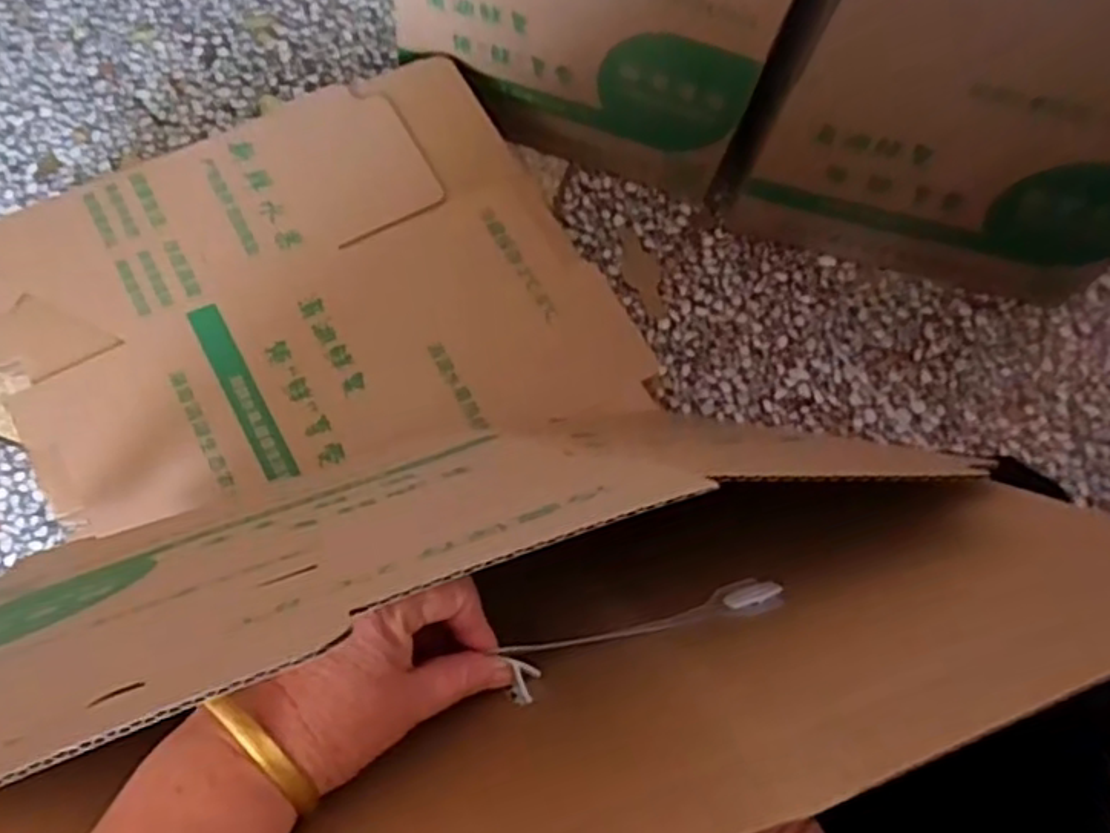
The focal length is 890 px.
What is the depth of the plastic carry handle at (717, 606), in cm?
37.1
